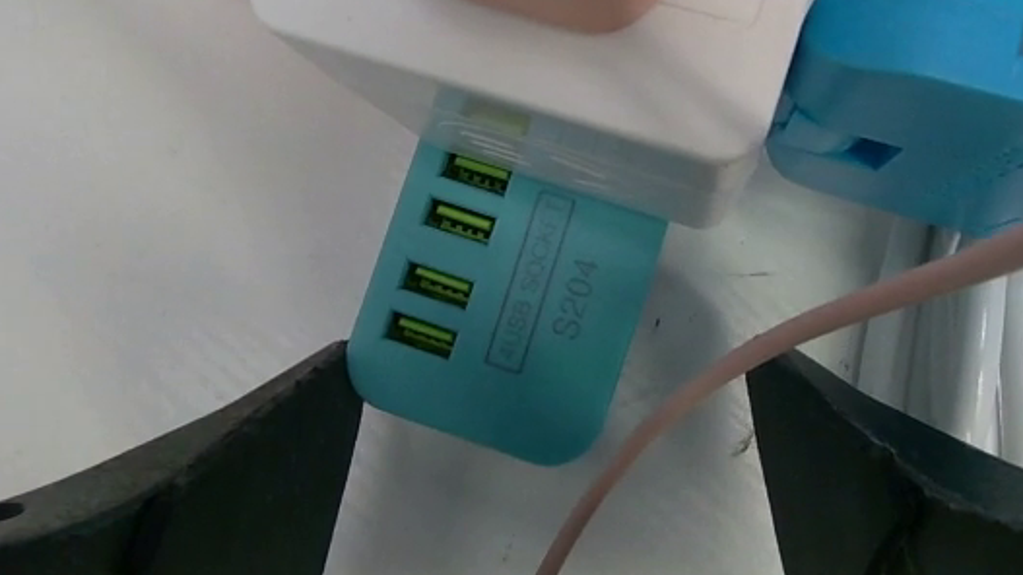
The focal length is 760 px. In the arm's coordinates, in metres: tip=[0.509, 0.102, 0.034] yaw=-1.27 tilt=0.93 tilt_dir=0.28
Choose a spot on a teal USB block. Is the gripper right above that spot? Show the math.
Teal USB block: pixel (507, 290)
Where the gripper would land: (559, 354)
Error right in the image ≈ -0.010 m
Error up in the image ≈ 0.012 m
Image right, in the arm's axes = (cos(yaw), sin(yaw)) = (cos(-1.27), sin(-1.27)) = (0.296, -0.955)
Image up, in the arm's axes = (-sin(yaw), cos(yaw)) = (0.955, 0.296)
Move = error right × image right + error up × image up = -0.010 × (0.296, -0.955) + 0.012 × (0.955, 0.296) = (0.009, 0.013) m
Goal = tip + move = (0.509, 0.102) + (0.009, 0.013) = (0.518, 0.115) m
Length of the move = √(0.009² + 0.013²) = 0.016 m
Lined up (within 0.02 m)? 0.016 < 0.02, so yes
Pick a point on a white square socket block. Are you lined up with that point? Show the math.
White square socket block: pixel (647, 117)
Where the gripper would land: (559, 354)
Error right in the image ≈ 0.009 m
Error up in the image ≈ 0.031 m
Image right, in the arm's axes = (cos(yaw), sin(yaw)) = (cos(-1.27), sin(-1.27)) = (0.296, -0.955)
Image up, in the arm's axes = (-sin(yaw), cos(yaw)) = (0.955, 0.296)
Move = error right × image right + error up × image up = 0.009 × (0.296, -0.955) + 0.031 × (0.955, 0.296) = (0.032, 0.001) m
Goal = tip + move = (0.509, 0.102) + (0.032, 0.001) = (0.541, 0.103) m
Length of the move = √(0.032² + 0.001²) = 0.032 m
Lined up (within 0.02 m)? 0.032 ≥ 0.02, so no
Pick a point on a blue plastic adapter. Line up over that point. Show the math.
Blue plastic adapter: pixel (973, 78)
Where the gripper would land: (559, 354)
Error right in the image ≈ 0.047 m
Error up in the image ≈ 0.037 m
Image right, in the arm's axes = (cos(yaw), sin(yaw)) = (cos(-1.27), sin(-1.27)) = (0.296, -0.955)
Image up, in the arm's axes = (-sin(yaw), cos(yaw)) = (0.955, 0.296)
Move = error right × image right + error up × image up = 0.047 × (0.296, -0.955) + 0.037 × (0.955, 0.296) = (0.049, -0.034) m
Goal = tip + move = (0.509, 0.102) + (0.049, -0.034) = (0.558, 0.068) m
Length of the move = √(0.049² + (-0.034)²) = 0.060 m
Lined up before moving (within 0.02 m)? 0.060 ≥ 0.02, so no
